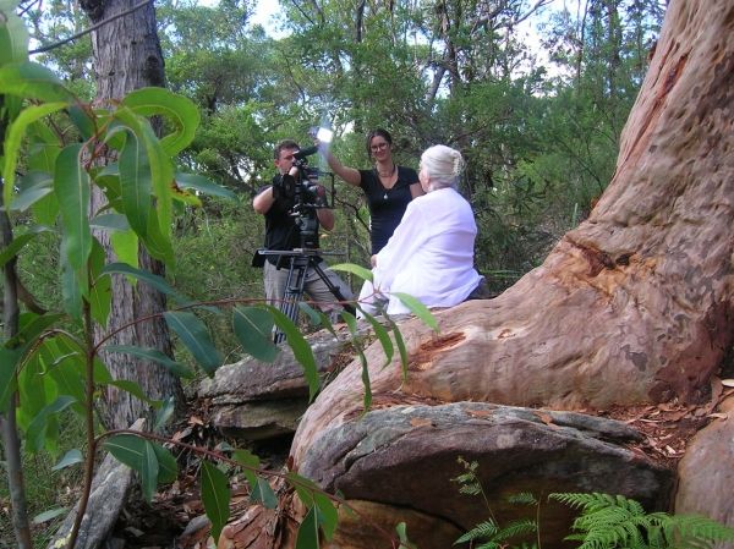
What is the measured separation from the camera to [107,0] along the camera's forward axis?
4.36m

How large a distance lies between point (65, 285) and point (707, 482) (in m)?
1.90

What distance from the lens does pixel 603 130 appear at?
6.60 m

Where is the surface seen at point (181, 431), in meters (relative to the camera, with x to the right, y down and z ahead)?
(-1.12, 0.95, 4.37)

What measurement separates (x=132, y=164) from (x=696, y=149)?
2.67 m

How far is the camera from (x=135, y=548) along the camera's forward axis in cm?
322

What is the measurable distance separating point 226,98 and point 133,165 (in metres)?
18.1

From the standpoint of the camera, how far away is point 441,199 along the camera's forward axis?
442cm

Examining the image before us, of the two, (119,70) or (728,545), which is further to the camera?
(119,70)

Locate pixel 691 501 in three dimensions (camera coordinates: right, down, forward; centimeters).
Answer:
(95, 67, 212)

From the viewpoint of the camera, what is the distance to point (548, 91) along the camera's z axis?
6.94 meters

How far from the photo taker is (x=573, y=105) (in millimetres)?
6457

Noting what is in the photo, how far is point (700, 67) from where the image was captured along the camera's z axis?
119 inches

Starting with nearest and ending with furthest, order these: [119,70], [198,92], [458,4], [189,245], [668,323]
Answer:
[668,323] → [119,70] → [189,245] → [458,4] → [198,92]

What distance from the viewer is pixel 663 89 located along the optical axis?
3219mm

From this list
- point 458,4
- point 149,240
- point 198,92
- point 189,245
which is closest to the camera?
point 149,240

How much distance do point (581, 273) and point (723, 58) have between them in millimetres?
1041

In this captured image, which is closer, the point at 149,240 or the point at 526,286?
the point at 149,240

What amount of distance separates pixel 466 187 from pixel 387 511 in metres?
4.89

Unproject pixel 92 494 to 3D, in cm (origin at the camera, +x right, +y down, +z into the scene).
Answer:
(-129, 103, 339)

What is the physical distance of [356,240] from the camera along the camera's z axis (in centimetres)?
779

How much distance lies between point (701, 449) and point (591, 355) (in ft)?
1.81
